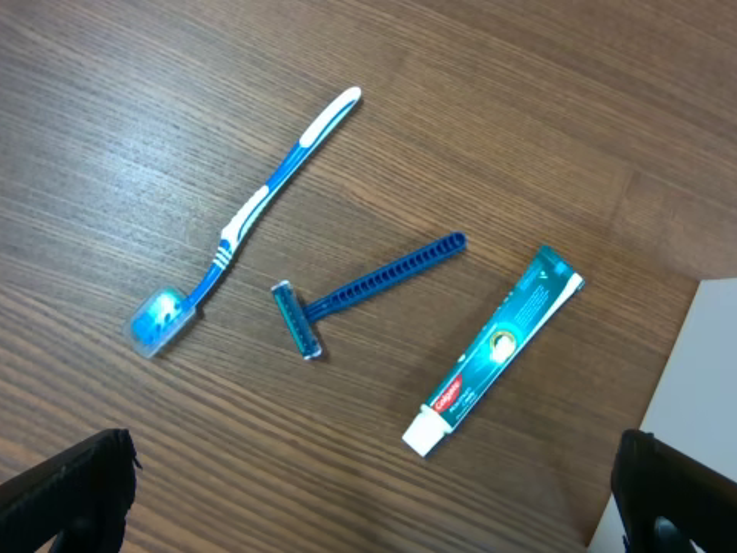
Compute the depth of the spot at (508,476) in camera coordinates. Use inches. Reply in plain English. The camera is separated from the spot at (508,476) by 11.5 in.
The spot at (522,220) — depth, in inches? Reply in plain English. Judging by eye, the spot at (522,220) is 12.0 in from the camera.
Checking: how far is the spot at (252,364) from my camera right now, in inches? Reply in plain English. The camera is separated from the spot at (252,364) by 10.9 in.
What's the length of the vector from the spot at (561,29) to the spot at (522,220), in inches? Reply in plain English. The spot at (561,29) and the spot at (522,220) are 5.1 in apart.
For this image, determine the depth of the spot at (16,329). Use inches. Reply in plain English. From where the picture was taken, the spot at (16,329) is about 10.3 in away.
